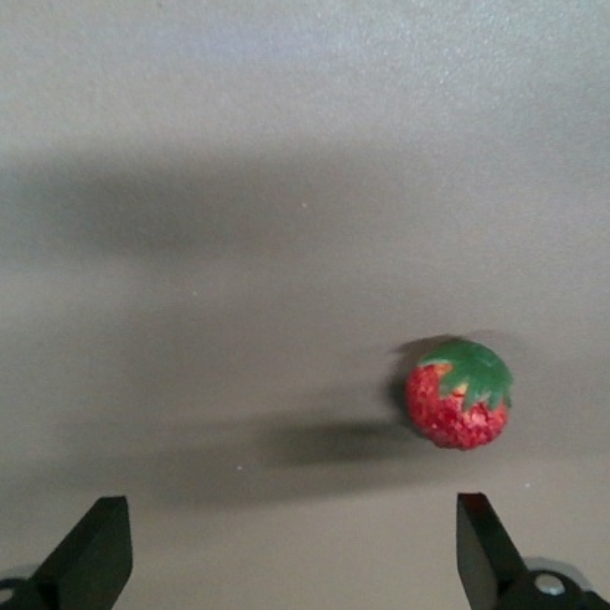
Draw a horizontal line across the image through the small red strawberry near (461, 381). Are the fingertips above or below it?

Below.

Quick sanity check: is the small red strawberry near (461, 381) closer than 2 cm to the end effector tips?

No.

